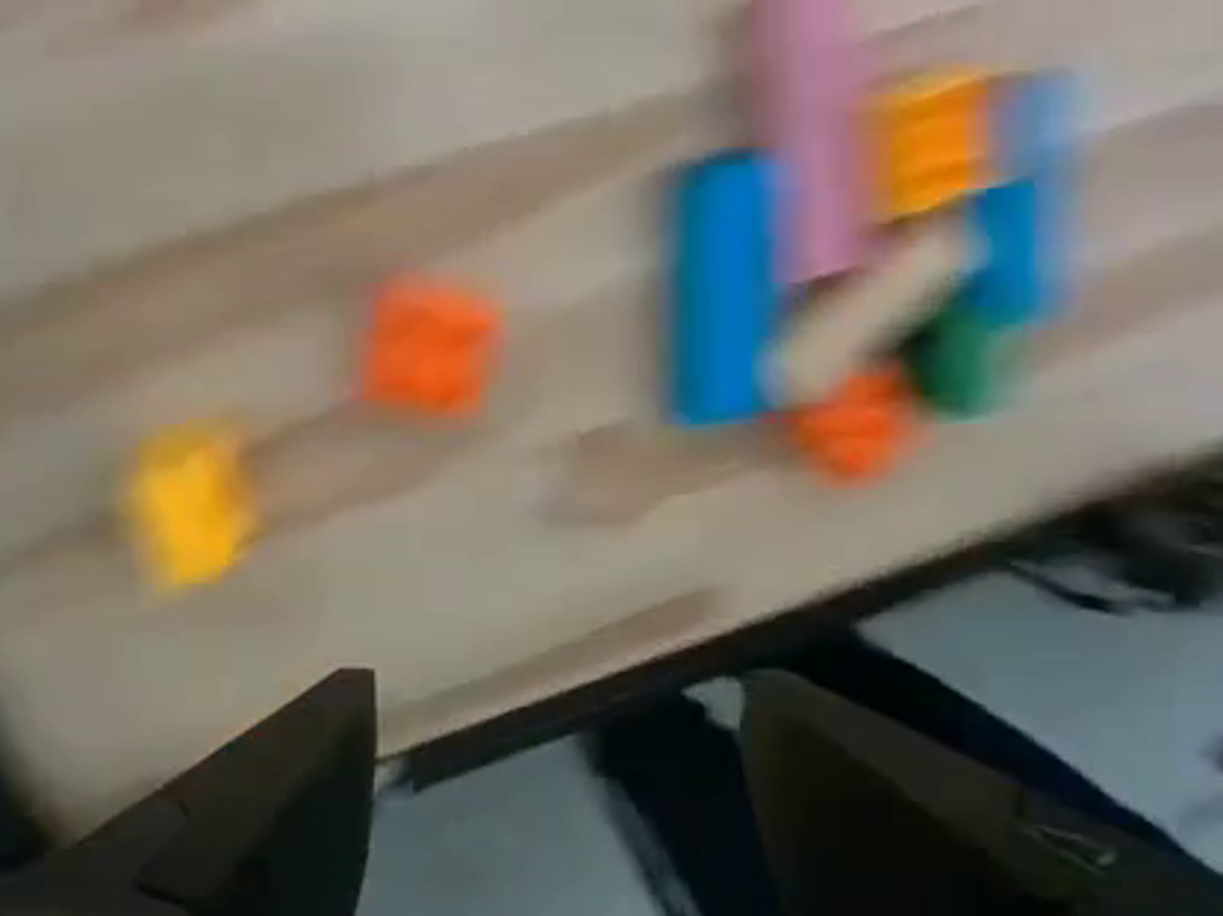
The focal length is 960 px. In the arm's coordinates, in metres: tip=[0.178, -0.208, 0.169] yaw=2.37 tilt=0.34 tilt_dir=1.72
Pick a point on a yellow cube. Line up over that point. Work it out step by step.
Yellow cube: at (184, 505)
Spot straight below the gripper: (336, 274)
Error right in the image ~ -0.048 m
Error up in the image ~ -0.045 m
Image right, in the arm's axes = (cos(yaw), sin(yaw)) = (cos(2.37), sin(2.37)) = (-0.717, 0.697)
Image up, in the arm's axes = (-sin(yaw), cos(yaw)) = (-0.697, -0.717)
Move = error right * image right + error up * image up = -0.048 * (-0.717, 0.697) + (-0.045) * (-0.697, -0.717) = (0.066, -0.001) m
Goal = tip + move = (0.178, -0.208) + (0.066, -0.001) = (0.244, -0.209) m
Length of the move = sqrt(0.066**2 + (-0.001)**2) = 0.066 m
Lined up to begin with (within 0.02 m)? 0.066 >= 0.02, so no
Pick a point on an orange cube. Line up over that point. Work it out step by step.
Orange cube: at (428, 343)
Spot straight below the gripper: (336, 274)
Error right in the image ~ 0.020 m
Error up in the image ~ -0.015 m
Image right, in the arm's axes = (cos(yaw), sin(yaw)) = (cos(2.37), sin(2.37)) = (-0.717, 0.697)
Image up, in the arm's axes = (-sin(yaw), cos(yaw)) = (-0.697, -0.717)
Move = error right * image right + error up * image up = 0.020 * (-0.717, 0.697) + (-0.015) * (-0.697, -0.717) = (-0.004, 0.025) m
Goal = tip + move = (0.178, -0.208) + (-0.004, 0.025) = (0.174, -0.183) m
Length of the move = sqrt((-0.004)**2 + 0.025**2) = 0.025 m
Lined up to begin with (within 0.02 m)? 0.025 >= 0.02, so no
